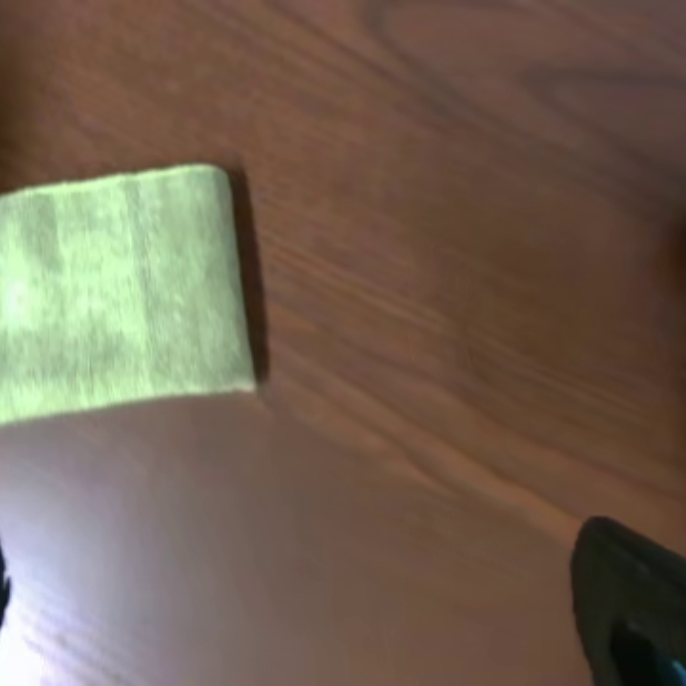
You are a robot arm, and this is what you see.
| jaw tip to the cloth at (82,294) distance | 24.1 cm |
